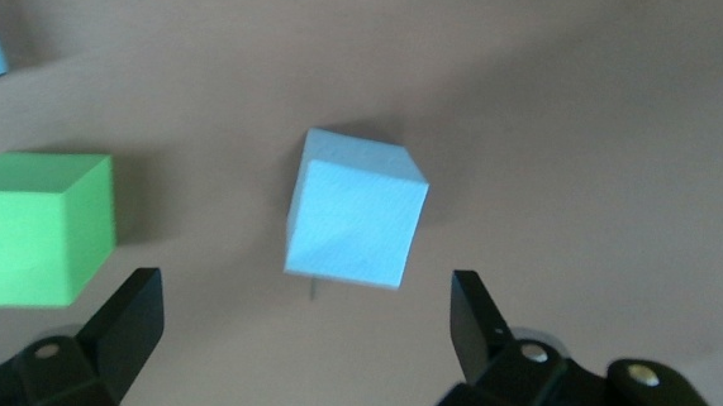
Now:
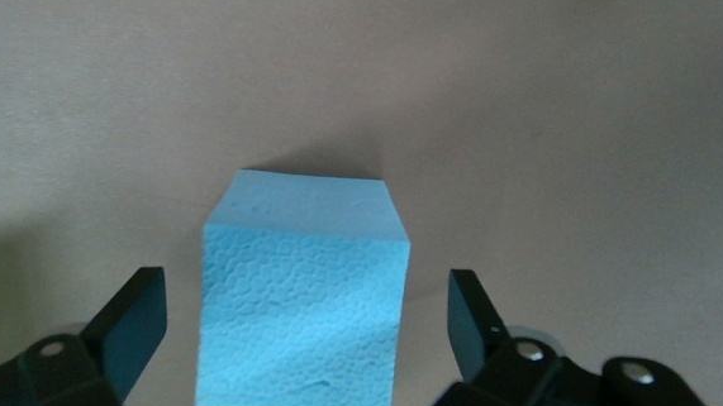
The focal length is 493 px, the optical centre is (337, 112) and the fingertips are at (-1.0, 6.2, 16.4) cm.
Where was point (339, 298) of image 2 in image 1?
[381, 213]
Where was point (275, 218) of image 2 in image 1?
[347, 161]
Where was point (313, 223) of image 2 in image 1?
[369, 167]
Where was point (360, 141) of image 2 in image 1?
[391, 114]
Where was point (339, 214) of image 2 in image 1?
[384, 164]
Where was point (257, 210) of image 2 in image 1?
[335, 155]
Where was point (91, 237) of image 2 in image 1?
[201, 160]
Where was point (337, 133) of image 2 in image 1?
[376, 107]
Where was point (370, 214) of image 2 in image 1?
[402, 166]
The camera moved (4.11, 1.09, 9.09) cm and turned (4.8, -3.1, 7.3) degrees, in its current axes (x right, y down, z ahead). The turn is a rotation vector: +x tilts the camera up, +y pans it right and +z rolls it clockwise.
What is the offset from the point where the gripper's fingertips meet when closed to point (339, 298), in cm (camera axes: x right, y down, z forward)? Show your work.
Match in image 1: (381, 213)
Lens distortion: small
Without the rotation = (381, 213) rotated by (-4.8, 3.1, -7.3) degrees = (425, 249)
Parallax in x = 425 - 339 = 86 px
Pixels from centre = 425 - 337 = 88 px
Depth = (focal length × move right - pixels from centre × move ahead) / parallax = (493 × 4.11 - 88 × 9.09) / 86 = (2026.23 - 799.92) / 86 = 1226.31 / 86 = 14.3 cm
Right of the camera = (x - centre x) × depth / focal length = (339 - 337) × 14.3 / 493 = 0.1 cm
Down from the camera = (y - centre y) × depth / focal length = (298 - 112) × 14.3 / 493 = 5.4 cm
Offset = (right, down, depth) - fingertips = (0.1, 5.4, 14.3) - (-1.0, 6.2, 16.4) = (1.1, -0.8, -2.1) cm
Would closing now pinch that exact spot? yes
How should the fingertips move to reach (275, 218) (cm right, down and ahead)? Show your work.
Match in image 1: (347, 161)
Lens distortion: small
Without the rotation = (347, 161) rotated by (-4.8, 3.1, -7.3) degrees = (383, 200)
Parallax in x = 383 - 275 = 108 px
Pixels from centre = 383 - 337 = 46 px
Depth = (focal length × move right - pixels from centre × move ahead) / parallax = (493 × 4.11 - 46 × 9.09) / 108 = (2026.23 - 418.14) / 108 = 1608.09 / 108 = 14.9 cm
Right of the camera = (x - centre x) × depth / focal length = (275 - 337) × 14.9 / 493 = -1.9 cm
Down from the camera = (y - centre y) × depth / focal length = (218 - 112) × 14.9 / 493 = 3.2 cm
Offset = (right, down, depth) - fingertips = (-1.9, 3.2, 14.9) - (-1.0, 6.2, 16.4) = (-0.9, -3.0, -1.5) cm
Would closing now pinch that exact spot? no
